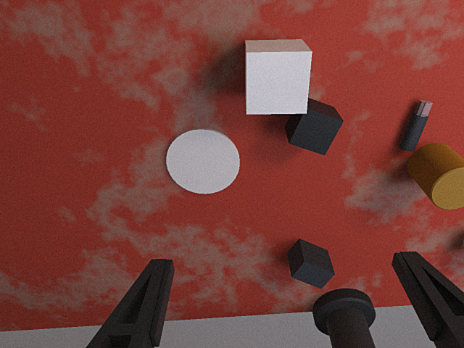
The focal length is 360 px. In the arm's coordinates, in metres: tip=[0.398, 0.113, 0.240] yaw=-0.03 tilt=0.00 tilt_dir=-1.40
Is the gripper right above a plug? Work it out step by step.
Plug: pixel (415, 126)
Going straight down, the gripper lands at: (253, 67)
Error right in the picture ≈ 0.172 m
Error up in the picture ≈ -0.081 m
Picture right, in the arm's axes = (cos(yaw), sin(yaw)) = (cos(-0.03), sin(-0.03)) = (1.000, -0.030)
Picture up, in the arm's axes = (-sin(yaw), cos(yaw)) = (0.030, 1.000)
Move = error right × picture right + error up × picture up = 0.172 × (1.000, -0.030) + (-0.081) × (0.030, 1.000) = (0.170, -0.086) m
Target = tip + move = (0.398, 0.113) + (0.170, -0.086) = (0.568, 0.027) m
Distance to move = √(0.170² + (-0.086)²) = 0.191 m
Lined up (within 0.02 m)? 0.191 ≥ 0.02, so no
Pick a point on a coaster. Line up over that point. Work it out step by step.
Coaster: pixel (203, 160)
Going straight down, the gripper lands at: (253, 67)
Error right in the picture ≈ -0.059 m
Error up in the picture ≈ -0.116 m
Picture right, in the arm's axes = (cos(yaw), sin(yaw)) = (cos(-0.03), sin(-0.03)) = (1.000, -0.030)
Picture up, in the arm's axes = (-sin(yaw), cos(yaw)) = (0.030, 1.000)
Move = error right × picture right + error up × picture up = -0.059 × (1.000, -0.030) + (-0.116) × (0.030, 1.000) = (-0.062, -0.114) m
Target = tip + move = (0.398, 0.113) + (-0.062, -0.114) = (0.336, -0.001) m
Distance to move = √((-0.062)² + (-0.114)²) = 0.130 m
Lined up already (within 0.02 m)? 0.130 ≥ 0.02, so no
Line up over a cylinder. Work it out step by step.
Cylinder: pixel (439, 175)
Going straight down, the gripper lands at: (253, 67)
Error right in the picture ≈ 0.185 m
Error up in the picture ≈ -0.117 m
Picture right, in the arm's axes = (cos(yaw), sin(yaw)) = (cos(-0.03), sin(-0.03)) = (1.000, -0.030)
Picture up, in the arm's axes = (-sin(yaw), cos(yaw)) = (0.030, 1.000)
Move = error right × picture right + error up × picture up = 0.185 × (1.000, -0.030) + (-0.117) × (0.030, 1.000) = (0.181, -0.123) m
Target = tip + move = (0.398, 0.113) + (0.181, -0.123) = (0.579, -0.010) m
Distance to move = √(0.181² + (-0.123)²) = 0.219 m
Lined up already (within 0.02 m)? 0.219 ≥ 0.02, so no
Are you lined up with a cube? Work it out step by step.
Cube: pixel (314, 127)
Going straight down, the gripper lands at: (253, 67)
Error right in the picture ≈ 0.059 m
Error up in the picture ≈ -0.064 m
Picture right, in the arm's axes = (cos(yaw), sin(yaw)) = (cos(-0.03), sin(-0.03)) = (1.000, -0.030)
Picture up, in the arm's axes = (-sin(yaw), cos(yaw)) = (0.030, 1.000)
Move = error right × picture right + error up × picture up = 0.059 × (1.000, -0.030) + (-0.064) × (0.030, 1.000) = (0.057, -0.066) m
Target = tip + move = (0.398, 0.113) + (0.057, -0.066) = (0.455, 0.047) m
Distance to move = √(0.057² + (-0.066)²) = 0.087 m
Lined up (within 0.02 m)? 0.087 ≥ 0.02, so no
